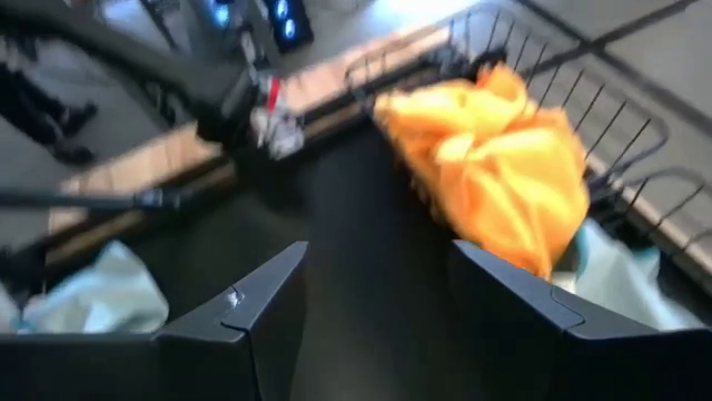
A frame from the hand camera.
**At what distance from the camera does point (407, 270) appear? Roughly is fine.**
~43 centimeters.

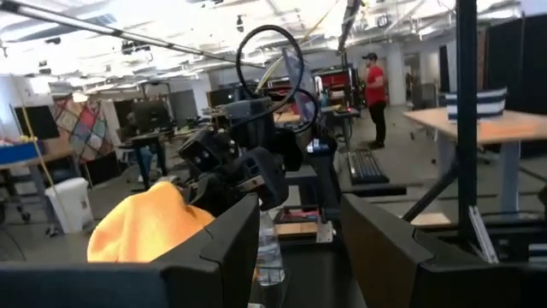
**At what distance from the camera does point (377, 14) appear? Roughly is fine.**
~506 centimeters.

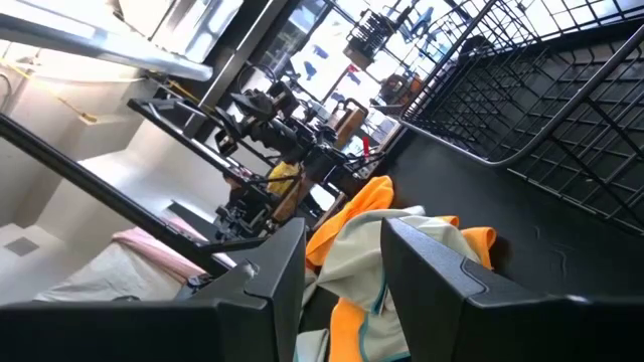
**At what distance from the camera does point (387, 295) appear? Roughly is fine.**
~36 centimeters.

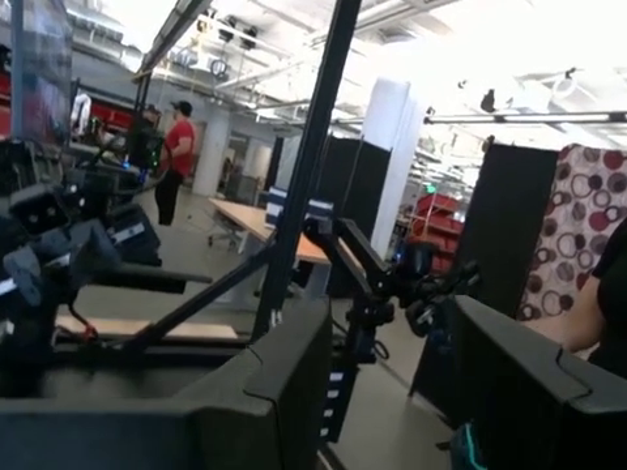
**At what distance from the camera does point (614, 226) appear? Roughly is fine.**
~192 centimeters.

